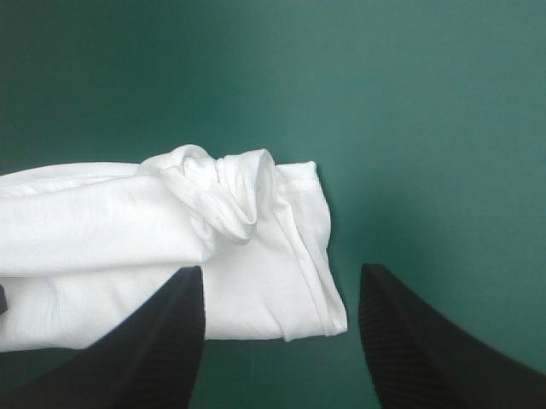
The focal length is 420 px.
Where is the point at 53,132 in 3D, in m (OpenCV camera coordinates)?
(-0.164, -0.039, 0.318)

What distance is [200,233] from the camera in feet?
0.790

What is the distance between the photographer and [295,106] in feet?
0.898

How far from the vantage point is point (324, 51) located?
270mm

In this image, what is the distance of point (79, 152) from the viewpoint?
1.026ft

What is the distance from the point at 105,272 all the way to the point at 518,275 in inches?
9.74

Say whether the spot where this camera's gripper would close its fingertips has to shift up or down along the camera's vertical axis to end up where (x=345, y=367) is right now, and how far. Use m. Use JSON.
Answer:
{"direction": "down", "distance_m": 0.081}

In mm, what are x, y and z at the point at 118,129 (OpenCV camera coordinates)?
(-111, -40, 305)

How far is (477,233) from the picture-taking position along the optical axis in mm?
245

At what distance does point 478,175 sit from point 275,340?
0.526 feet

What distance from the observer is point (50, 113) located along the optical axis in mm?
319

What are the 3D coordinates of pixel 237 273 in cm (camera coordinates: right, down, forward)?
(-2.1, 5.4, 25.6)

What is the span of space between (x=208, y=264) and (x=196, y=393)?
96mm

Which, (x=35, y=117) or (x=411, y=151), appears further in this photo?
(x=35, y=117)

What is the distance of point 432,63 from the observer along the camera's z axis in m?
0.253

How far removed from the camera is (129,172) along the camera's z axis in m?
0.299

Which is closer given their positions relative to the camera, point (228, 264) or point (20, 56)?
point (228, 264)

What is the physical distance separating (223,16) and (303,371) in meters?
0.239

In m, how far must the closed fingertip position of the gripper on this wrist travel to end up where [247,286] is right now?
0.137

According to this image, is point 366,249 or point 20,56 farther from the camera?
point 20,56

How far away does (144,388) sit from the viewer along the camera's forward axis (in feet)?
0.243

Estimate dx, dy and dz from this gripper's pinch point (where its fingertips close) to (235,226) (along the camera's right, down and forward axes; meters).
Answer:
(-0.021, -0.011, 0.095)

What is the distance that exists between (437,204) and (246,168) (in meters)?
0.116

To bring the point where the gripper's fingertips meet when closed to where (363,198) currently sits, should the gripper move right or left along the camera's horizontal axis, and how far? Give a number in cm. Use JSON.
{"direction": "right", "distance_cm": 5.6}

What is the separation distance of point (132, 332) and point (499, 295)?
8.85 inches
